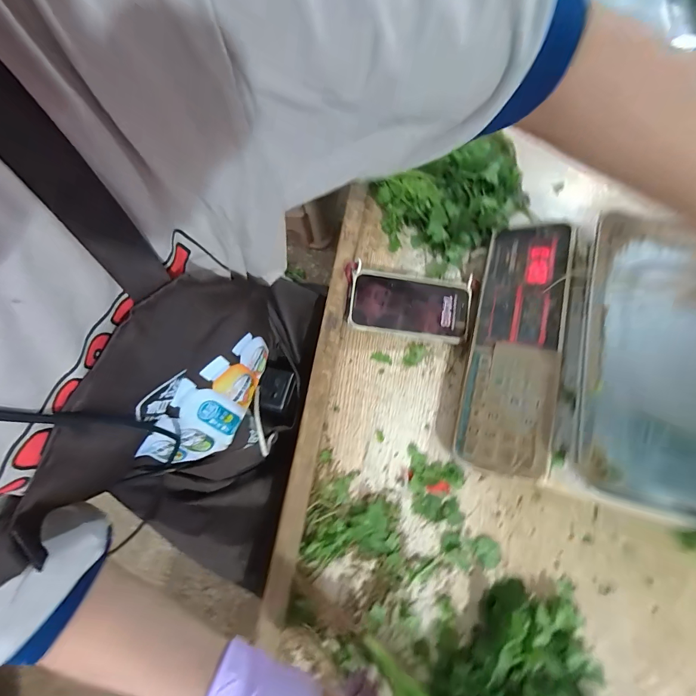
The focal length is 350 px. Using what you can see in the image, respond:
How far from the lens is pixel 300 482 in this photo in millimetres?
432

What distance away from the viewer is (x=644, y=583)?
1.416 ft

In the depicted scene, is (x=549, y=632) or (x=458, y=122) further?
(x=549, y=632)

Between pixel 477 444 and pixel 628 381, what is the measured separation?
0.177m

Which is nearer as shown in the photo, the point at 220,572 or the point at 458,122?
the point at 458,122

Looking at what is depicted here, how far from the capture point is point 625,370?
389 millimetres

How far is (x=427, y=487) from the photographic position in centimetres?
45.2

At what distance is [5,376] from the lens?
174 mm

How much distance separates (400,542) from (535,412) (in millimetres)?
222

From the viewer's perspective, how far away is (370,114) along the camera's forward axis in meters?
0.215

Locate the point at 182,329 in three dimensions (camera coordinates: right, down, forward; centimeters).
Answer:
(-12.4, -1.4, 26.4)

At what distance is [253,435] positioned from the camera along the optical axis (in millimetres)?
440

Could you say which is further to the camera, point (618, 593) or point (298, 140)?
point (618, 593)

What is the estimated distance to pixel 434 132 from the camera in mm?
232

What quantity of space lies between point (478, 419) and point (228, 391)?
29.0 cm

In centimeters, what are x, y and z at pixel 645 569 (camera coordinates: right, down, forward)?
(36.8, 27.4, 43.6)

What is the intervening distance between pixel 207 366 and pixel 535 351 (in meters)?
0.365

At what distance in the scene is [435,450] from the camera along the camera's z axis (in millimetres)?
460

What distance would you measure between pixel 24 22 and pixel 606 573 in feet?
2.161

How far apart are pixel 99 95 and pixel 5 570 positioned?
277 millimetres

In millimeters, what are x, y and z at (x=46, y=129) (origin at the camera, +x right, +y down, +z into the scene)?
(-124, -90, 145)

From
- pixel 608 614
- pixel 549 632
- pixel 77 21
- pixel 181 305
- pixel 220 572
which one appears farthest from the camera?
pixel 220 572

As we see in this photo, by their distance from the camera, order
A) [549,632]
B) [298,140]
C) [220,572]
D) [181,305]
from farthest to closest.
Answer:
[220,572] > [549,632] > [181,305] > [298,140]
